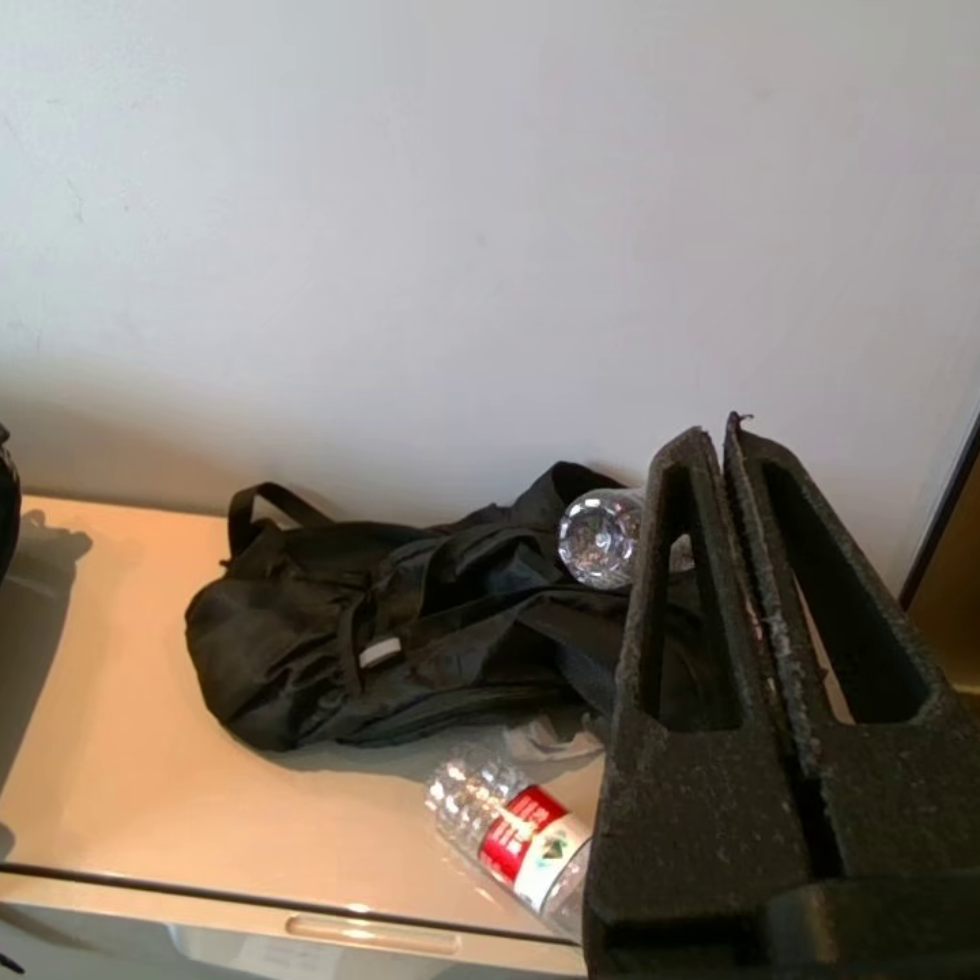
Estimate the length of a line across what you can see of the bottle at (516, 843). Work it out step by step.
Real size ≈ 6.9 cm
Endpoints: (490, 876), (553, 798)
Apparent size = √((553 - 490)² + (876 - 798)²) = 100 px
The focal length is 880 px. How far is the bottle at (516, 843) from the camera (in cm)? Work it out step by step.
Depth = focal length × real size / apparent size = 880 × 6.9 / 100 = 60.7 cm
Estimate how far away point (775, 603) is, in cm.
9.5
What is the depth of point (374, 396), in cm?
74.7
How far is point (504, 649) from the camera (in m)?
0.61
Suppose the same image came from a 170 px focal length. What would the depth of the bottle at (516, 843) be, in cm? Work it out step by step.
Depth = focal length × real size / apparent size = 170 × 6.9 / 100 = 11.7 cm
